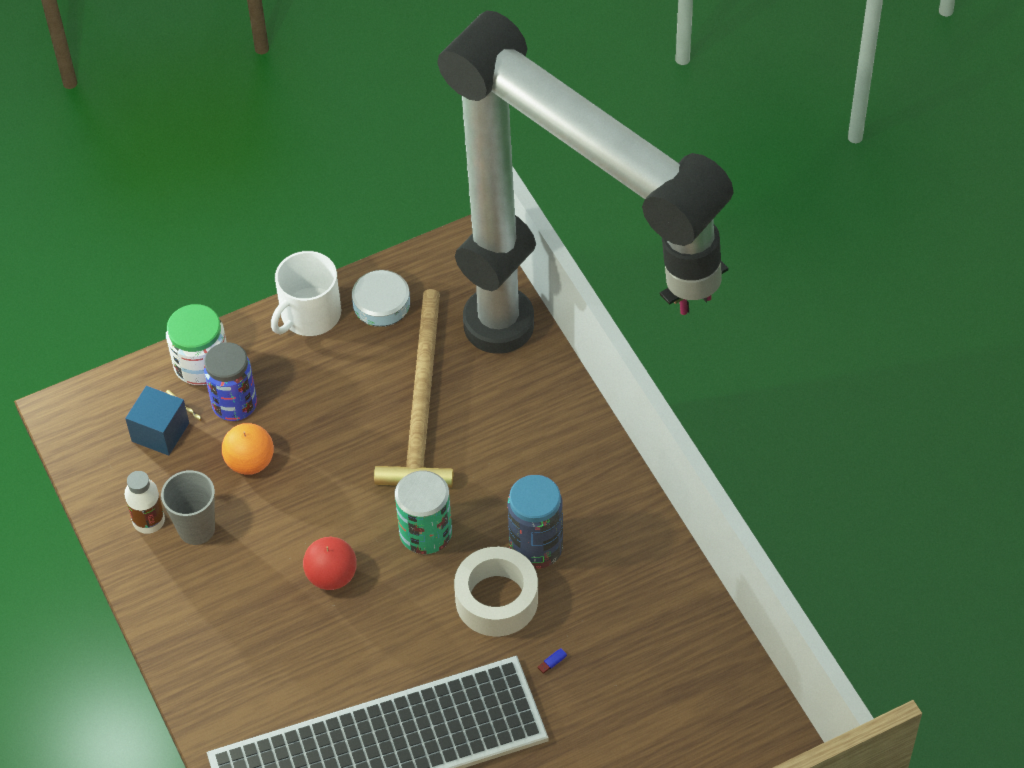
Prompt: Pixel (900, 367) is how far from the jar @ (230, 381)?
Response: 1.42 meters.

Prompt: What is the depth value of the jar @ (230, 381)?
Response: 3.51 meters.

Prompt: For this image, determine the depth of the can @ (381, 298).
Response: 3.66 meters.

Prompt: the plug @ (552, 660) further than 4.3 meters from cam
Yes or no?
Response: No.

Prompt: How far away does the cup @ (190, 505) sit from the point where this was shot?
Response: 3.48 meters.

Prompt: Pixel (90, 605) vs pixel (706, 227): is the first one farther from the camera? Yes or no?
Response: Yes.

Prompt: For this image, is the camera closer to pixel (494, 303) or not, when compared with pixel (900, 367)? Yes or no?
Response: Yes.

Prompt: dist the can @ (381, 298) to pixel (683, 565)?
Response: 0.62 meters.

